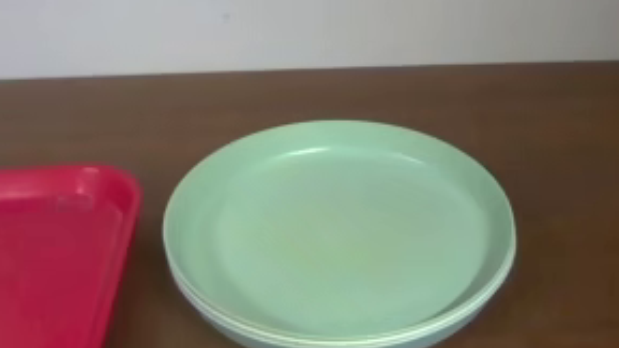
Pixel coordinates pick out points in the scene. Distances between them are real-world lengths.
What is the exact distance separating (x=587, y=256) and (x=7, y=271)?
319mm

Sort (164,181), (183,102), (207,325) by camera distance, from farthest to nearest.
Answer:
(183,102), (164,181), (207,325)

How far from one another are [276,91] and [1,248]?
0.251 meters

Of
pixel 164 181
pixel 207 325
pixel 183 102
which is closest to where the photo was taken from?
pixel 207 325

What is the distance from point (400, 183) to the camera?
0.427 meters

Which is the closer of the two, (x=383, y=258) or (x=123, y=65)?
(x=383, y=258)

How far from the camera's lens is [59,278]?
388 millimetres

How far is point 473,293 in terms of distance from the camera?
1.099ft

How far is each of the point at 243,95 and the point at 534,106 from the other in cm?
23.4

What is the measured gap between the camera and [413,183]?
42.6 cm

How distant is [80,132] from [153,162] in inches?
3.18

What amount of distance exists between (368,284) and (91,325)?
13.9 cm

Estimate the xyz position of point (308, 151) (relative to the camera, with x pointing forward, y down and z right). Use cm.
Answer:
(44.6, -1.5, 0.0)

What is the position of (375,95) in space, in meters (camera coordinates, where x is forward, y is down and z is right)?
(0.565, -0.064, 0.054)

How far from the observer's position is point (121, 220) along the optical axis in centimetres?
42.9

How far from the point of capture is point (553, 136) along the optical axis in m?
0.495

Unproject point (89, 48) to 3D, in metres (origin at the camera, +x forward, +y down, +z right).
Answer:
(0.615, -0.109, -0.189)

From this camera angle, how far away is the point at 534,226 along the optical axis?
0.405 metres

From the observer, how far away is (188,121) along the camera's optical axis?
0.542 m

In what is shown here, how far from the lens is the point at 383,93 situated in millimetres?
568

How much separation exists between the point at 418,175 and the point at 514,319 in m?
0.118

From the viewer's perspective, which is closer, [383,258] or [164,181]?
[383,258]

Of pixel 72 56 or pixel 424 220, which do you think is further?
pixel 72 56
